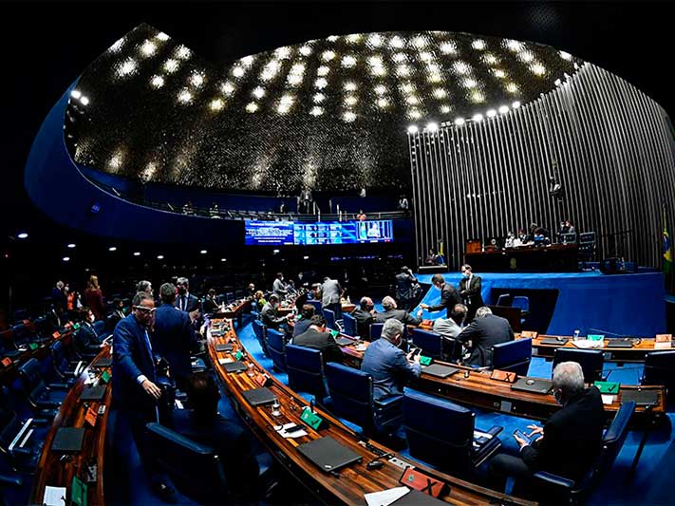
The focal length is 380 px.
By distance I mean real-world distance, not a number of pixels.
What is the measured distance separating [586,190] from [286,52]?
12338 mm

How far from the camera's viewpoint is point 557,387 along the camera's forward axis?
97.0 inches

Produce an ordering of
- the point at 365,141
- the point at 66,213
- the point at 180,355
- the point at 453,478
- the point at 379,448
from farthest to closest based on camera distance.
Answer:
1. the point at 365,141
2. the point at 66,213
3. the point at 180,355
4. the point at 379,448
5. the point at 453,478

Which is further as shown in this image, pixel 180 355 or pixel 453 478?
pixel 180 355

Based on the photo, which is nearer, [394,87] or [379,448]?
[379,448]

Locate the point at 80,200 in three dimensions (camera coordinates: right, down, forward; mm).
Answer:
(-5913, -1201, 9031)

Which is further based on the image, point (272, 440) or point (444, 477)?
point (272, 440)

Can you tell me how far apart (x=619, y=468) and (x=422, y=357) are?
194 cm

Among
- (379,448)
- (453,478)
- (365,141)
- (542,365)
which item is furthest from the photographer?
(365,141)

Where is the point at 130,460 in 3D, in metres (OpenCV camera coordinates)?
(-1.94, 1.95, 3.67)

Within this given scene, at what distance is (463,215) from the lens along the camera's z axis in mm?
16628

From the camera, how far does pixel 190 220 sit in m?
16.3

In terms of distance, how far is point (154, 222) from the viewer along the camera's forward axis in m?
14.3

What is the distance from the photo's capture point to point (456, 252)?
668 inches

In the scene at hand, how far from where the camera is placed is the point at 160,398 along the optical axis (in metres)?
3.32

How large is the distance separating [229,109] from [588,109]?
15010mm

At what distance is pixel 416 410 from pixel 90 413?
2600 millimetres

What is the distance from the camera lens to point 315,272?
2218 cm

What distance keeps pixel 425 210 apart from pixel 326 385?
14.0m

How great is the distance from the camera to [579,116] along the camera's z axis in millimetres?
12705

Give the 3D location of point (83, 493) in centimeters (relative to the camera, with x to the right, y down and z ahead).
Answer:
(-131, 124, 203)

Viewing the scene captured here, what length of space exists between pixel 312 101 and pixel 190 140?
251 inches

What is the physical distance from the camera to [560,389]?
95.9 inches
